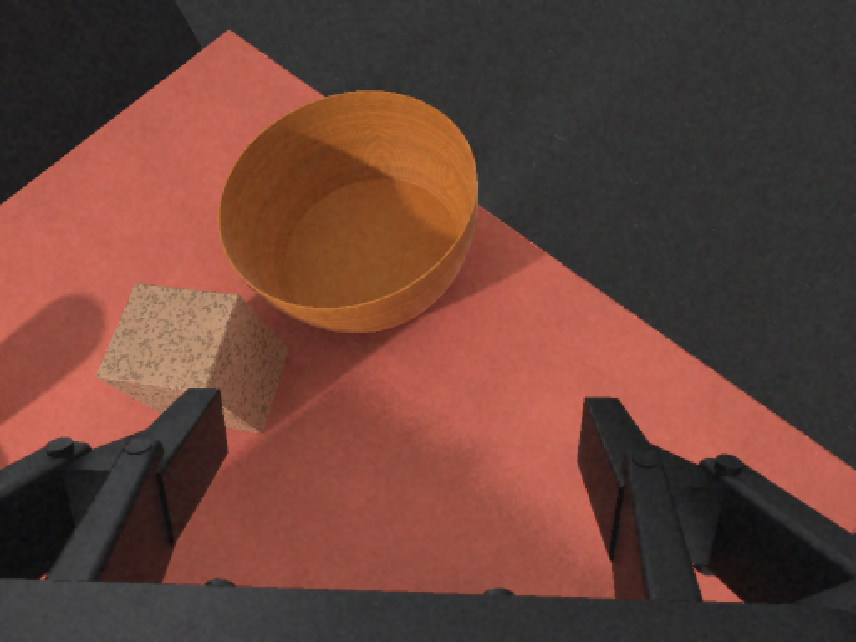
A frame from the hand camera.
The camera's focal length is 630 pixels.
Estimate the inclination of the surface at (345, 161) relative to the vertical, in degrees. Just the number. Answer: 21
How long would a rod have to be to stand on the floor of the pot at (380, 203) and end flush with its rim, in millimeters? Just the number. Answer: 63
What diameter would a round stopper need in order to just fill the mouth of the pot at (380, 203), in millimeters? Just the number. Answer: 146
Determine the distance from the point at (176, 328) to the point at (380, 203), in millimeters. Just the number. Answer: 162
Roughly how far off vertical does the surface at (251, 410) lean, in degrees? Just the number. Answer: 0
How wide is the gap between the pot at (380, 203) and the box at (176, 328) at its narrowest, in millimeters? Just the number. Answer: 7
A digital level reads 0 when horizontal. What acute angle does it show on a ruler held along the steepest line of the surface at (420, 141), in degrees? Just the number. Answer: 76
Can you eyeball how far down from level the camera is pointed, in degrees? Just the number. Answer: 63
